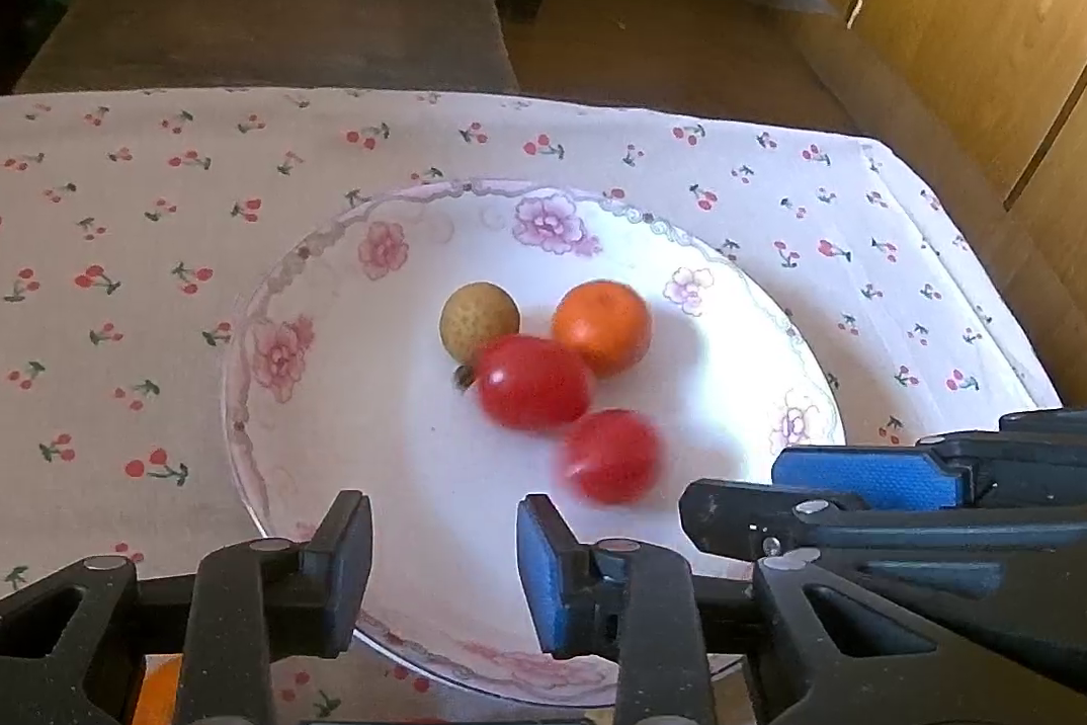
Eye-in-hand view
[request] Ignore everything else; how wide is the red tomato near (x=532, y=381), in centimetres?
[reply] 3.5
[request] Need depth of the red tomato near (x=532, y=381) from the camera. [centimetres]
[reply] 22.0
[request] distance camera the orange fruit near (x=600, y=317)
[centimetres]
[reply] 23.7
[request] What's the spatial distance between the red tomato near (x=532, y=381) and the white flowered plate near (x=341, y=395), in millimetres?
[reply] 57
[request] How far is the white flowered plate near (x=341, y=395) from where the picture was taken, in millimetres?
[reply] 227
